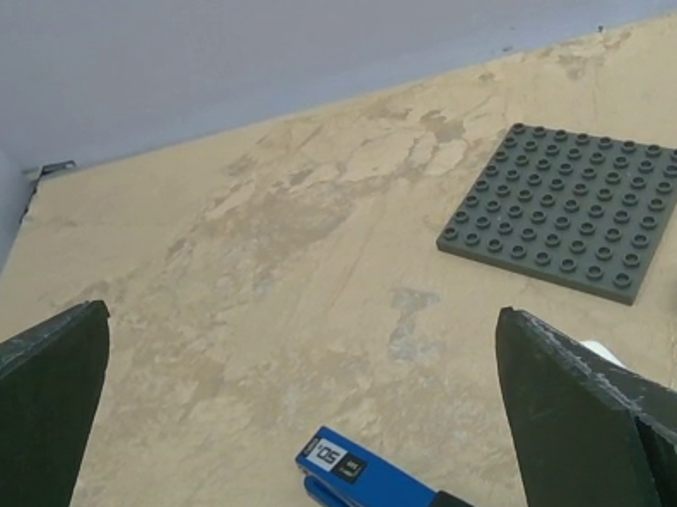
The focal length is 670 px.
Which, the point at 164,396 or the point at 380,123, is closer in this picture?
the point at 164,396

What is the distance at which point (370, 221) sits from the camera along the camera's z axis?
19.33 inches

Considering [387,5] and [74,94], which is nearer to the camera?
[387,5]

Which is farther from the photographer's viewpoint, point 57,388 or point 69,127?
point 69,127

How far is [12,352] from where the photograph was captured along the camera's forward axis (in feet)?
0.367

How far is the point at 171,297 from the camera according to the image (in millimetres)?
496

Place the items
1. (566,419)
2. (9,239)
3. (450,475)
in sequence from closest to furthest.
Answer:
1. (566,419)
2. (450,475)
3. (9,239)

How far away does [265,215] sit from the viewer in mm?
528

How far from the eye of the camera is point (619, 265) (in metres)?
0.392

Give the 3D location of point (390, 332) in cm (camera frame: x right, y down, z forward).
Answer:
(3.2, 4.9, 41.9)

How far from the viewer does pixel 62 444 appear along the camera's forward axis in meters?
0.125

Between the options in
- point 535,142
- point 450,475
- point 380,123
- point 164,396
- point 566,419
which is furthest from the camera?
point 380,123

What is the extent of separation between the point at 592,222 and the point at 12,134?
1.852ft

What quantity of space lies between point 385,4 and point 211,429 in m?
0.391

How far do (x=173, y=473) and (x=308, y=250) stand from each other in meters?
0.177

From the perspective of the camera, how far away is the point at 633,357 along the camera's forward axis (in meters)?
0.362

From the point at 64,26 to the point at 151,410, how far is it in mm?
369

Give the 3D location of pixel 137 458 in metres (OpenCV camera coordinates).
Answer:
(-0.122, 0.124, 0.411)

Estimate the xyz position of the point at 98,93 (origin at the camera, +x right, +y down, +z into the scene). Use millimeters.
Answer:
(-235, -157, 642)

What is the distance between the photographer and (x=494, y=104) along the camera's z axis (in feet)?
1.766

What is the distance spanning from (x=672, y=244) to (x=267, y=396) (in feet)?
0.863

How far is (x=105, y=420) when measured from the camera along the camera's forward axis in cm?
43.8

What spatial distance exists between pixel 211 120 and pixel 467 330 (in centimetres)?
36.3
